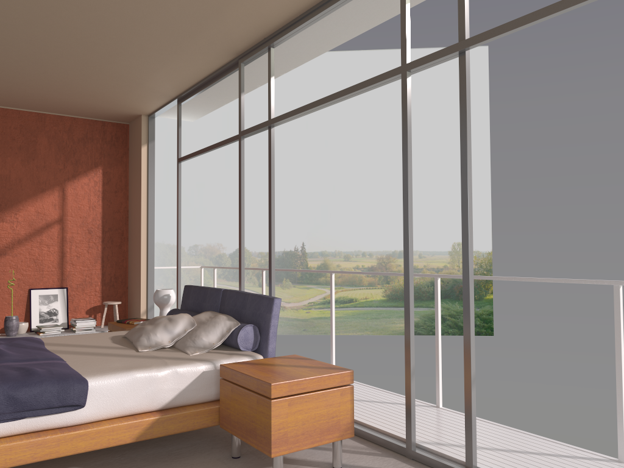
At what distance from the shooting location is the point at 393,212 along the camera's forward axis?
23853 mm

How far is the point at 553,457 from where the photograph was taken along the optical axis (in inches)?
122

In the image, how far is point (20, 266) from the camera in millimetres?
6966

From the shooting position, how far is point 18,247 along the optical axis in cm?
696

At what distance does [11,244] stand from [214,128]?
18414 millimetres

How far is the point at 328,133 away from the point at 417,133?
12.9ft

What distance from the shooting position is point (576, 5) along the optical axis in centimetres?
247

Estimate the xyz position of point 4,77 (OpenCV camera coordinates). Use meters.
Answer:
(-3.30, -1.68, 5.80)

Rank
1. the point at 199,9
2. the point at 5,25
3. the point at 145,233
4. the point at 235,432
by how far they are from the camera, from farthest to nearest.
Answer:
the point at 145,233, the point at 5,25, the point at 199,9, the point at 235,432

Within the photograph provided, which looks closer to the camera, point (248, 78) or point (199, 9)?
point (199, 9)

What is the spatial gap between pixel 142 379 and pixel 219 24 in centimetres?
292

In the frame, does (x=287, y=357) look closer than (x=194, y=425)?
No

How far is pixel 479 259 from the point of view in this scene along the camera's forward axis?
77.1 feet

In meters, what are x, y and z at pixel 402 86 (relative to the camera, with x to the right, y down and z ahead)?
(0.57, -0.92, 3.38)

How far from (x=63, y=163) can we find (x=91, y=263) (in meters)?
1.41

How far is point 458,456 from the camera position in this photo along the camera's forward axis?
3.12 meters

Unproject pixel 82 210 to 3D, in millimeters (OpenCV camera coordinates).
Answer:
(-3151, -322, 7422)

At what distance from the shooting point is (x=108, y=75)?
18.9 feet

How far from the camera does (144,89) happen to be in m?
6.23

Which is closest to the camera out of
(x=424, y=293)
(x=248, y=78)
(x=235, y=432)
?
(x=235, y=432)

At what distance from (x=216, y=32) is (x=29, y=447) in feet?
11.3

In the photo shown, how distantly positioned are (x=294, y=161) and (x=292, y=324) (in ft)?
24.0

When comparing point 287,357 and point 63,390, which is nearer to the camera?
point 63,390
